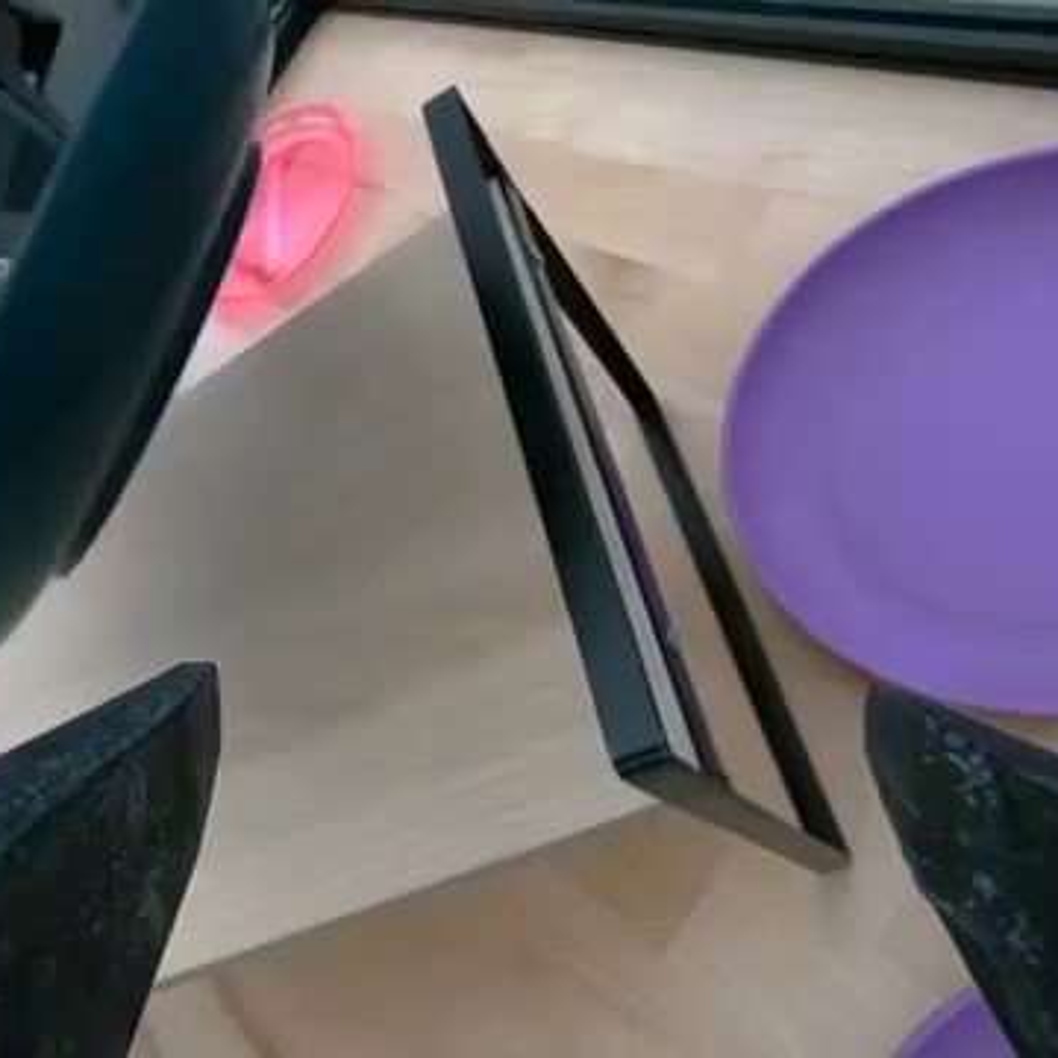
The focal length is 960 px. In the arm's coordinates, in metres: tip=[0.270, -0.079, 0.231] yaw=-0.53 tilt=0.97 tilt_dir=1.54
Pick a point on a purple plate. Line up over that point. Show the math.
Purple plate: pixel (1050, 415)
Where the gripper would land: (922, 875)
Offset right in the picture ≈ 0.066 m
Offset up in the picture ≈ 0.135 m
Picture right, in the arm's axes = (cos(yaw), sin(yaw)) = (cos(-0.53), sin(-0.53)) = (0.863, -0.506)
Picture up, in the arm's axes = (-sin(yaw), cos(yaw)) = (0.506, 0.863)
Move = offset right · picture right + offset up · picture up = 0.066 · (0.863, -0.506) + 0.135 · (0.506, 0.863) = (0.125, 0.083) m
Goal = tip + move = (0.270, -0.079) + (0.125, 0.083) = (0.395, 0.004) m
Length of the move = √(0.125² + 0.083²) = 0.150 m
Lined up before the move (within 0.02 m)? 0.150 ≥ 0.02, so no
